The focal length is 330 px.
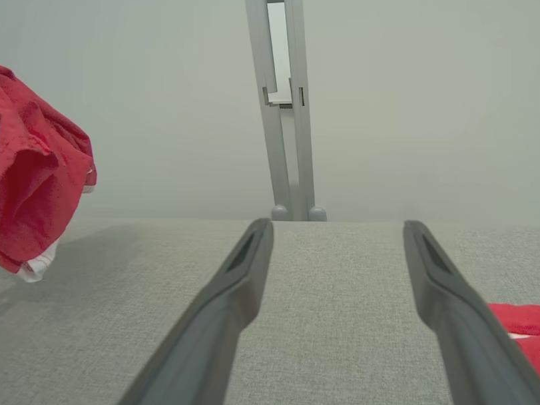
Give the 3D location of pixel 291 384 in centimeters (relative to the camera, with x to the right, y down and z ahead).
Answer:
(1.6, 12.9, 23.3)

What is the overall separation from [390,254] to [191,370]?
0.326 m

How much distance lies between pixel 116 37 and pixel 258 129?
12.61 inches

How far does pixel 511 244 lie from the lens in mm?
348

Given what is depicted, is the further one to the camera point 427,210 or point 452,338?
point 427,210

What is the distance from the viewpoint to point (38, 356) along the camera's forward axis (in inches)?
11.52

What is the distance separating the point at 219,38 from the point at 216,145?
0.212 metres

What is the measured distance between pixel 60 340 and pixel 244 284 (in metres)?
0.295

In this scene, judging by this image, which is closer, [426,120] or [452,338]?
[452,338]

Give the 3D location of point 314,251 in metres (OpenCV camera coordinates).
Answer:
(0.052, 0.057, 0.377)

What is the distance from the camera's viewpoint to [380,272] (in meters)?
0.325

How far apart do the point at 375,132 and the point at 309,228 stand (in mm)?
309

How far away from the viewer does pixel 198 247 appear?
416 millimetres

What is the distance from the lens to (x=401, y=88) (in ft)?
1.916

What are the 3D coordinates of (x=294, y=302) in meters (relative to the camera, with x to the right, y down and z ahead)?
(0.023, 0.092, 0.302)

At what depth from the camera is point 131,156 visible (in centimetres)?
80.2

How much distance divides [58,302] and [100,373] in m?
0.116

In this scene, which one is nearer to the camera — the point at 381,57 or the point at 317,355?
the point at 317,355

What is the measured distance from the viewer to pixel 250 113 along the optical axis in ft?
2.259

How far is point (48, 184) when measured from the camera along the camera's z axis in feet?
1.015

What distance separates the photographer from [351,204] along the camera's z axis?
2.358ft

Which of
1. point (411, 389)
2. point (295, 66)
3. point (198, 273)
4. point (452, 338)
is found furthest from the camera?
point (295, 66)

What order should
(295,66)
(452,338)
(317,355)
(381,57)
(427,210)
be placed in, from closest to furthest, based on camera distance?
1. (452,338)
2. (317,355)
3. (381,57)
4. (295,66)
5. (427,210)
